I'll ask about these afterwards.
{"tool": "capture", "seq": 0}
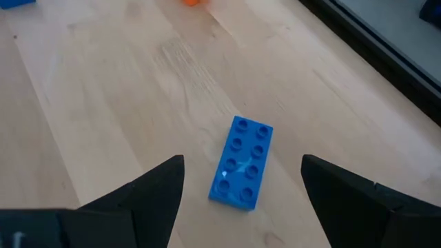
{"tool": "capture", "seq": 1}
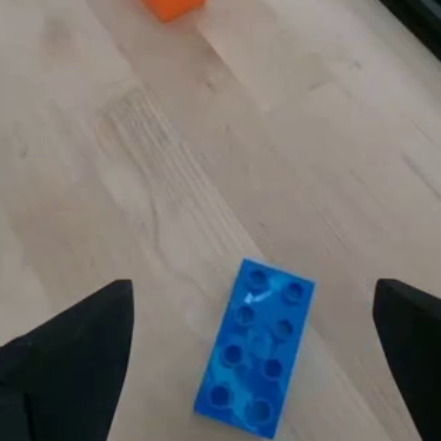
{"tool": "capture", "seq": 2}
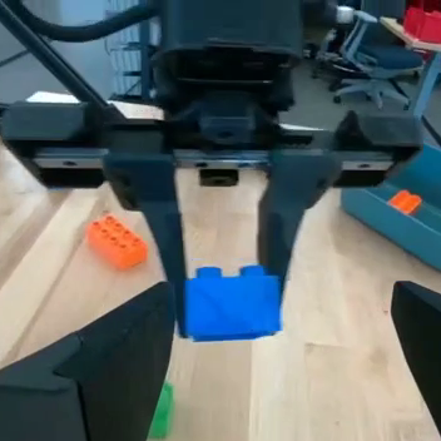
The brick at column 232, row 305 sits 150mm from the camera.
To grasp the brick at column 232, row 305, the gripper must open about 24mm.
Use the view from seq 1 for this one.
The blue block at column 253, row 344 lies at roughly 178mm from the camera.
